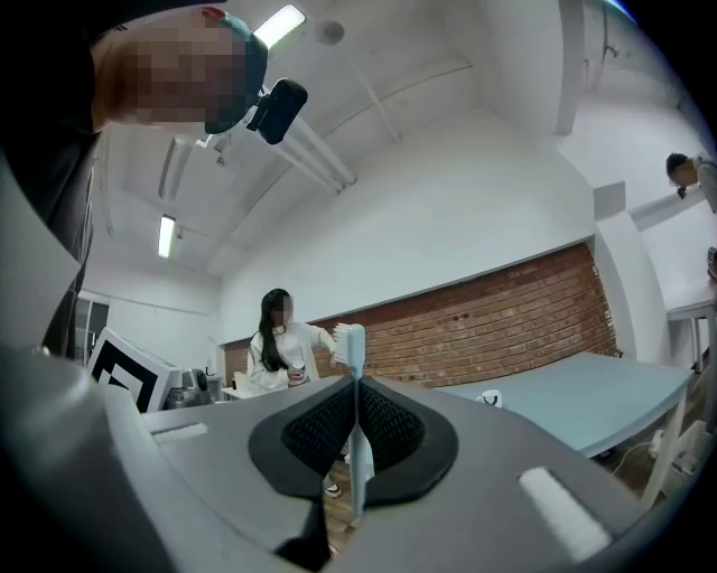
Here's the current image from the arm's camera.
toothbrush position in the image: column 354, row 347
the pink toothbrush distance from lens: Not in this picture
